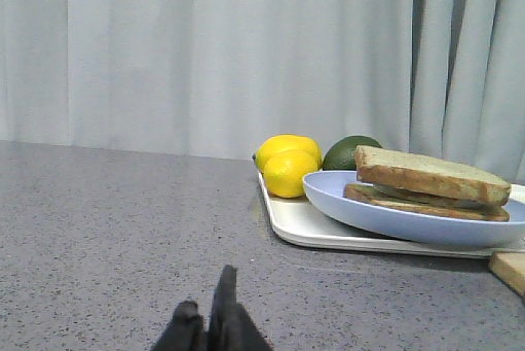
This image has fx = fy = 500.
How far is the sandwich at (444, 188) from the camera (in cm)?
44.4
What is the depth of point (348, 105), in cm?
76.2
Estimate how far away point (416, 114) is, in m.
0.761
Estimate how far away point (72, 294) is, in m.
0.340
